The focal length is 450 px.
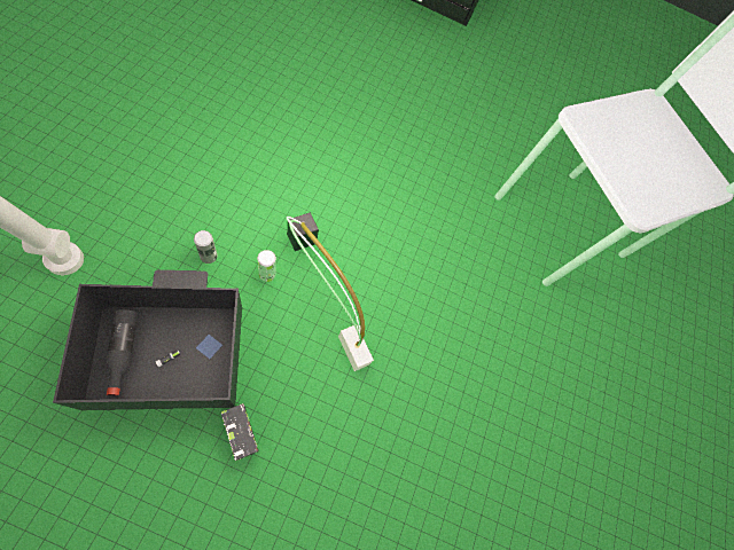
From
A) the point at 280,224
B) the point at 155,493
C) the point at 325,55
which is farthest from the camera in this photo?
the point at 325,55

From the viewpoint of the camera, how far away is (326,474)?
4.108ft

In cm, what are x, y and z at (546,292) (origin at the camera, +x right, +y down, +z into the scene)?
(65.2, 6.5, 162.1)

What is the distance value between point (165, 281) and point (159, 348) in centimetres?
20.9

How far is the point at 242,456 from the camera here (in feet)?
3.820

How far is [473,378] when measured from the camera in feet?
4.732

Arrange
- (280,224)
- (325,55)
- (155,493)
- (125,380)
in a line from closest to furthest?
(155,493), (125,380), (280,224), (325,55)

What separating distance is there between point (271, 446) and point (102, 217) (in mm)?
892

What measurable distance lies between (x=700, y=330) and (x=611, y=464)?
0.675 metres

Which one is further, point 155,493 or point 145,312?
point 145,312

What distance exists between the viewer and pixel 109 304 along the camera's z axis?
4.250 ft

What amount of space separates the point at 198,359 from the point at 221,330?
10.4 cm

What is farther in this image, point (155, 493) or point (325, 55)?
point (325, 55)

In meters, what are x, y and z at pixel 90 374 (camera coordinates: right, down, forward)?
(-0.766, 0.274, 1.234)

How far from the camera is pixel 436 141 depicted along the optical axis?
1.798 metres

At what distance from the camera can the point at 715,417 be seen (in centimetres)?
155.4

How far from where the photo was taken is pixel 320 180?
1623mm

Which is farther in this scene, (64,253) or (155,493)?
(64,253)

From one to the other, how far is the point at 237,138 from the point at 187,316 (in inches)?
27.17

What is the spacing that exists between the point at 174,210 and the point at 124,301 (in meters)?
0.353

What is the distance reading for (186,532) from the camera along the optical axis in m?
1.140

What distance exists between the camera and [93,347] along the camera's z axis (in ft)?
4.104

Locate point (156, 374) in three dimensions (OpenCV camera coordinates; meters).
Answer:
(-0.598, 0.282, 1.267)
